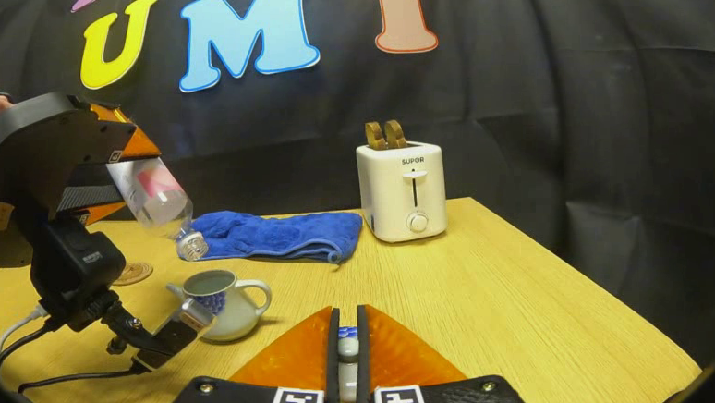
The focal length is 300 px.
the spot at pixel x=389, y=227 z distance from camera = 0.464 metres.
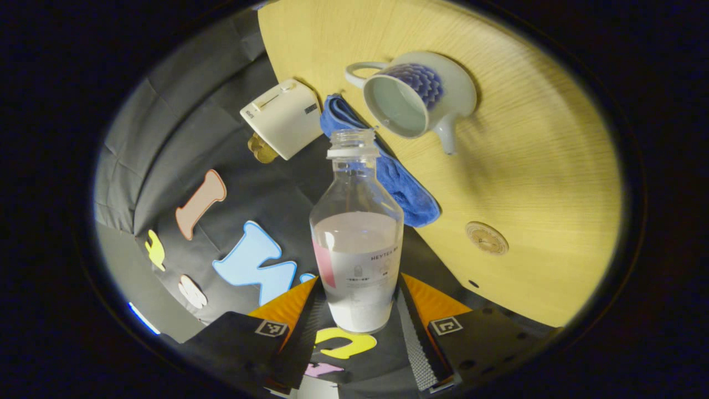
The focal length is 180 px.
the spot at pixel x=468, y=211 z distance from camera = 0.267 metres.
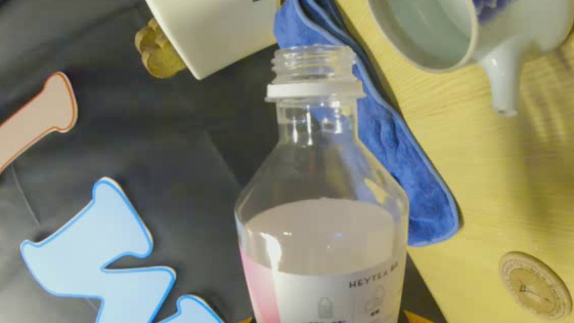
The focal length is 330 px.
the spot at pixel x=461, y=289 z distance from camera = 0.411 metres.
